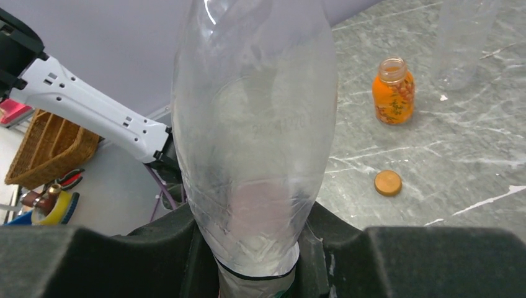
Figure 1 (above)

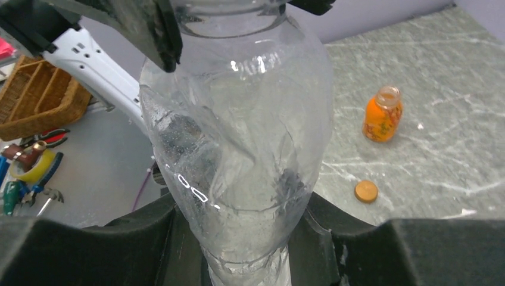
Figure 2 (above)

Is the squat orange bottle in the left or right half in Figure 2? right
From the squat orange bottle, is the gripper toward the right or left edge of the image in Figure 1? left
